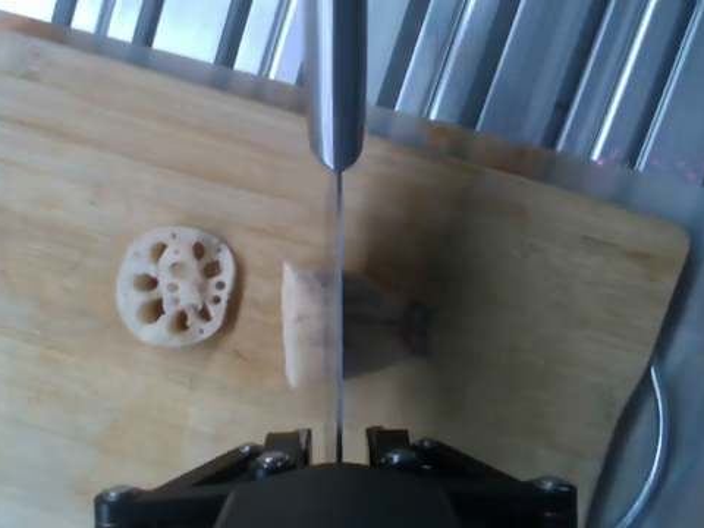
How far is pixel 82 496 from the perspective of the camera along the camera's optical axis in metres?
0.330

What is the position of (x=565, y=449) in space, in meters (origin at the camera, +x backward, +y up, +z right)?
(-0.322, -0.089, 0.103)

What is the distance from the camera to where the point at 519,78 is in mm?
317

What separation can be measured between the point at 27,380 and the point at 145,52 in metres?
0.169

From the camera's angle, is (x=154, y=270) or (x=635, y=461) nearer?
(x=154, y=270)

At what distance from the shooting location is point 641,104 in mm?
317

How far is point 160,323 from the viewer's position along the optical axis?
29.9 centimetres

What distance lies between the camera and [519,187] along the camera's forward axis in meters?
0.306

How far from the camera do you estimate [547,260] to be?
1.016 feet

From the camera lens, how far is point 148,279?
30.2cm

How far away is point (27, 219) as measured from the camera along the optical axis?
31.3cm

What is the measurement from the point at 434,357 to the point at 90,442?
0.570ft

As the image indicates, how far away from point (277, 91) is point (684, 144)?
0.197m

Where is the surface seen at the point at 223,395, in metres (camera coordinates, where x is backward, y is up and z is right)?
(-0.322, -0.064, -0.062)

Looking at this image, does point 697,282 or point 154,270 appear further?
point 697,282

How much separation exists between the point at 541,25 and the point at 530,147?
5.7 centimetres

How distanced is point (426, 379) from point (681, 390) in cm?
12.8

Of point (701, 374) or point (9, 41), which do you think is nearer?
point (9, 41)

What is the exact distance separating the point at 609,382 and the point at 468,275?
8.4cm

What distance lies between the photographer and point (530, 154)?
31.9cm

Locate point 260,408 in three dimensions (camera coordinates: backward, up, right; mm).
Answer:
(-323, -70, -45)
